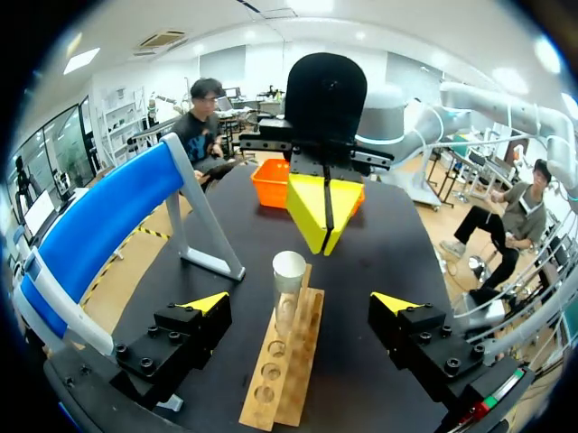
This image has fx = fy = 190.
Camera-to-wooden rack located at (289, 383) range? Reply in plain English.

Its depth is about 201 millimetres.

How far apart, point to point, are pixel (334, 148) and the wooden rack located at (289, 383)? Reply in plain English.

295 millimetres

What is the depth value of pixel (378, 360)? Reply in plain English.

Pixel (378, 360) sits about 237 millimetres away.

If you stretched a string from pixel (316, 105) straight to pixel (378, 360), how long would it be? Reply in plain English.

Around 355 millimetres, point to point.

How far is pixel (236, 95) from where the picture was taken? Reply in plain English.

Approximately 4210 millimetres.

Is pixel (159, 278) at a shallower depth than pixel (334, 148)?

No.

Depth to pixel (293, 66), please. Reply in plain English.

About 110 millimetres from the camera.

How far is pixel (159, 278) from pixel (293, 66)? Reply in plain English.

Straight line: 441 millimetres.

